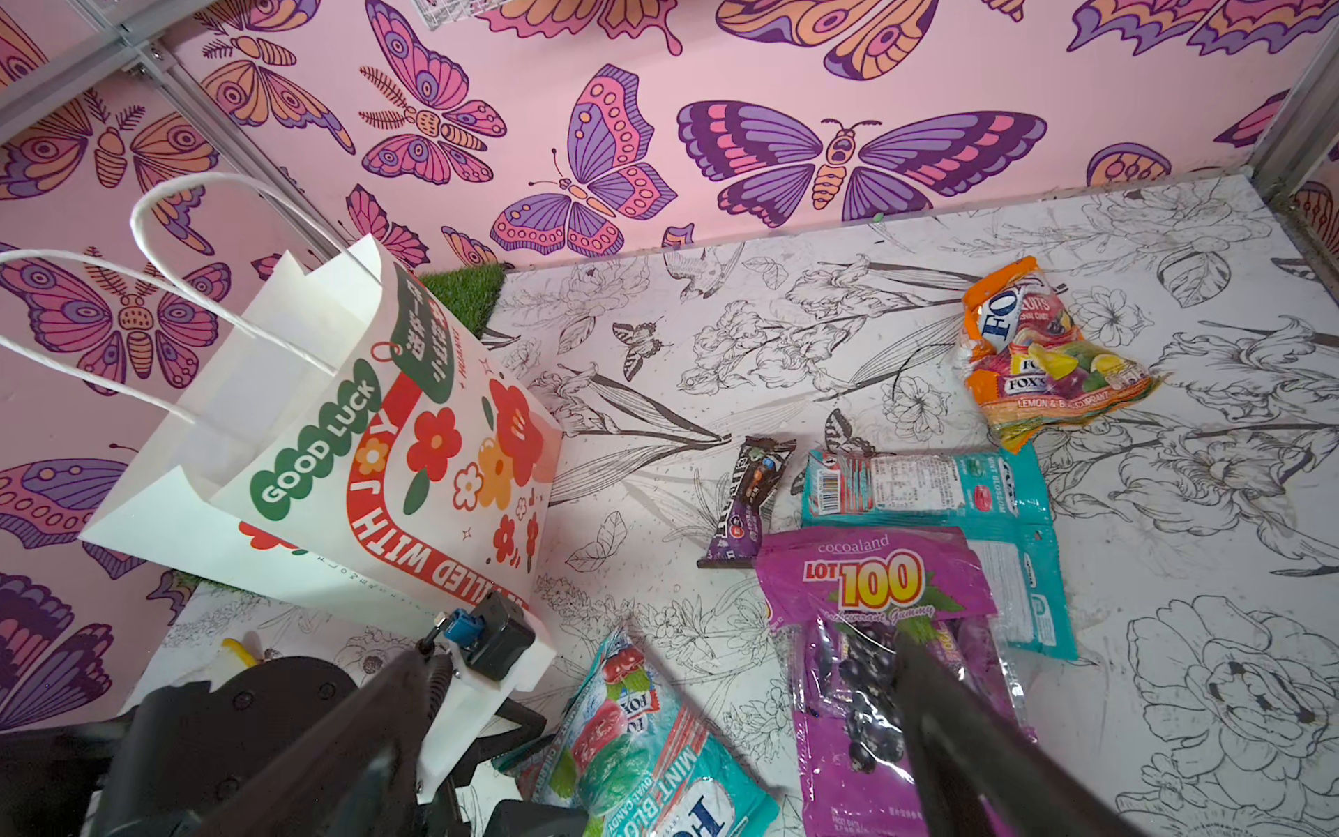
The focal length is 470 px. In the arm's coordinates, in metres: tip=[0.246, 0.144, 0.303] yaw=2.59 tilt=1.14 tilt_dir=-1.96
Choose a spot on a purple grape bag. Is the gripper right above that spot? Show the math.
Purple grape bag: pixel (853, 585)
Going straight down, the gripper lands at: (798, 760)
Gap right in the picture ≈ 0.051 m
Gap up in the picture ≈ 0.079 m
Picture right, in the arm's axes = (cos(yaw), sin(yaw)) = (cos(2.59), sin(2.59)) = (-0.852, 0.524)
Picture up, in the arm's axes = (-sin(yaw), cos(yaw)) = (-0.524, -0.852)
Move = gap right · picture right + gap up · picture up = 0.051 · (-0.852, 0.524) + 0.079 · (-0.524, -0.852) = (-0.085, -0.041) m
Goal = tip + move = (0.246, 0.144) + (-0.085, -0.041) = (0.161, 0.103) m
Length of the move = √((-0.085)² + (-0.041)²) = 0.094 m
Lined up (within 0.02 m)? 0.094 ≥ 0.02, so no
